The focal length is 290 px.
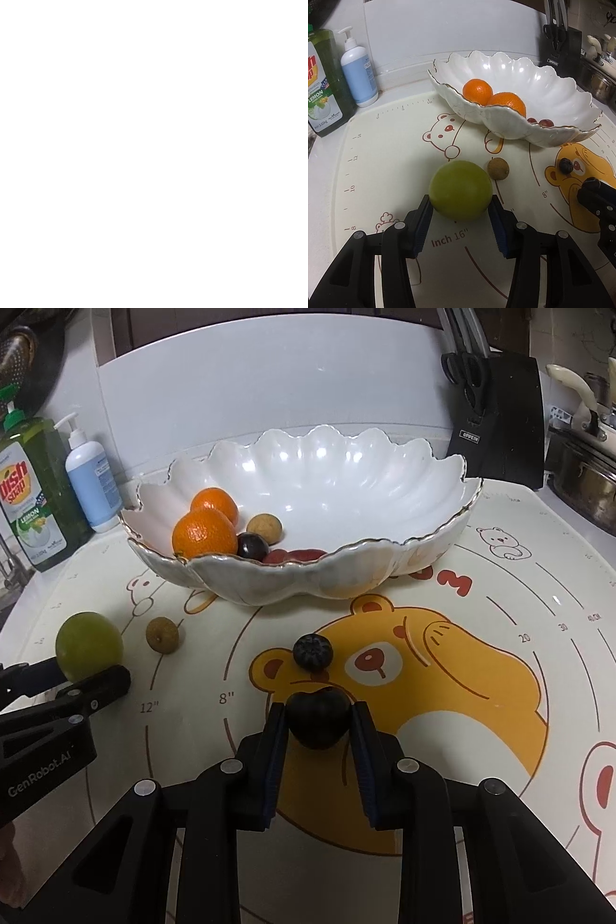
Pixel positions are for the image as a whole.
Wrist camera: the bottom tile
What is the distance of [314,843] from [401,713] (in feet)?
0.252

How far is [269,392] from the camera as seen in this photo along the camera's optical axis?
31.5cm

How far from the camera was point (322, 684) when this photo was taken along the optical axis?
15.2 cm

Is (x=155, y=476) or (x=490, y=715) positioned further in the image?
(x=155, y=476)

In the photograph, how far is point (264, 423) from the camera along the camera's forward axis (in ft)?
1.142

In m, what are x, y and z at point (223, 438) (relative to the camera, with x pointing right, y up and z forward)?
(-0.123, 0.255, 0.353)

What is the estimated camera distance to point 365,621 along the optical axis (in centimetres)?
18.0

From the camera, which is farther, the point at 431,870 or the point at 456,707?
the point at 456,707

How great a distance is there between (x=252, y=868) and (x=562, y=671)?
21.3cm

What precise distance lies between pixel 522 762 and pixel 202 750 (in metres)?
0.165

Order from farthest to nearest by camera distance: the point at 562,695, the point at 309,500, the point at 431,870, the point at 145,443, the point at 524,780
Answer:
the point at 145,443 > the point at 309,500 > the point at 562,695 > the point at 524,780 > the point at 431,870

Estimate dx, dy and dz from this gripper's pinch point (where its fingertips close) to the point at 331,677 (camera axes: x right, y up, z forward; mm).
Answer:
(7, 11, 27)

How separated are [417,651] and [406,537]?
10.3 centimetres

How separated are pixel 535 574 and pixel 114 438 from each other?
1.791 ft

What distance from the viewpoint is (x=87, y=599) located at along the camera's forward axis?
227mm

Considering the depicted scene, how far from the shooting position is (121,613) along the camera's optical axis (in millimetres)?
207

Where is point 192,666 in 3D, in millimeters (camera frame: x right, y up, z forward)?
(-70, -30, 165)

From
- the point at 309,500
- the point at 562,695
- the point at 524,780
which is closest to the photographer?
the point at 524,780

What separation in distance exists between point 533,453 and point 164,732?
1.805 ft

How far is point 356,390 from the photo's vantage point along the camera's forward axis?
1.077 feet

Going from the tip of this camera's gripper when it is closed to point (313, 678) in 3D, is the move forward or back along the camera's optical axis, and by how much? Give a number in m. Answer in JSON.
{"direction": "forward", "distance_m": 0.028}

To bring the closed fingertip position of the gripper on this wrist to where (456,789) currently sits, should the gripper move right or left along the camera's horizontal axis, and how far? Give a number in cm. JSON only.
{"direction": "right", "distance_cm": 3.7}

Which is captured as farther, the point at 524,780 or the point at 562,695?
the point at 562,695

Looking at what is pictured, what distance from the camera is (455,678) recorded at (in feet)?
0.477

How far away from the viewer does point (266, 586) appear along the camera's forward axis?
0.135 m

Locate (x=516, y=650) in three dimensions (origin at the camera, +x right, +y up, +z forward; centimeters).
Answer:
(13.5, -2.1, 15.3)

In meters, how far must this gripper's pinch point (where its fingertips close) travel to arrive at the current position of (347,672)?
0.036
